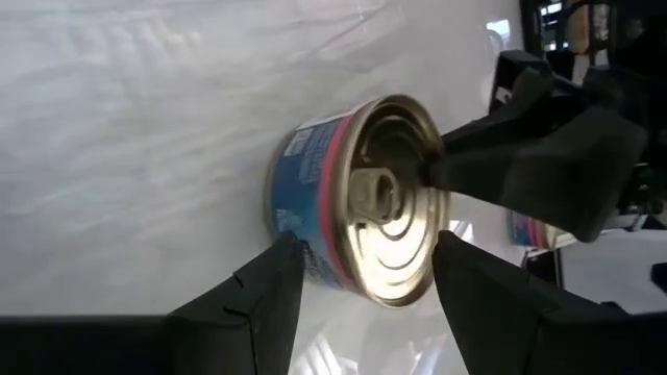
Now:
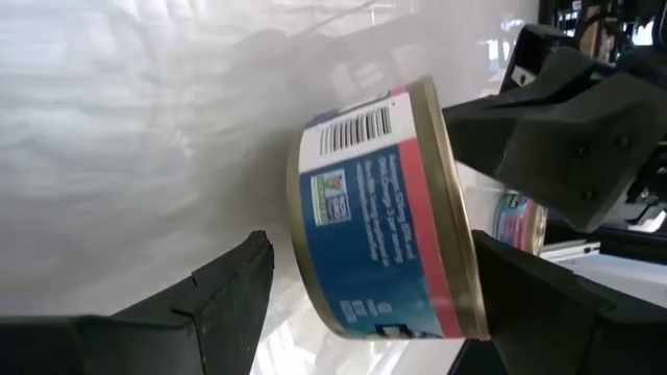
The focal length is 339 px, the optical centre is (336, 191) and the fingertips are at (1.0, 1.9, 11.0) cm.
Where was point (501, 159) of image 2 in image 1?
[504, 189]
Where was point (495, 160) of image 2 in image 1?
[499, 190]
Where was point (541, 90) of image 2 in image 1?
[513, 111]
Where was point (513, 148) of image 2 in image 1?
[512, 180]
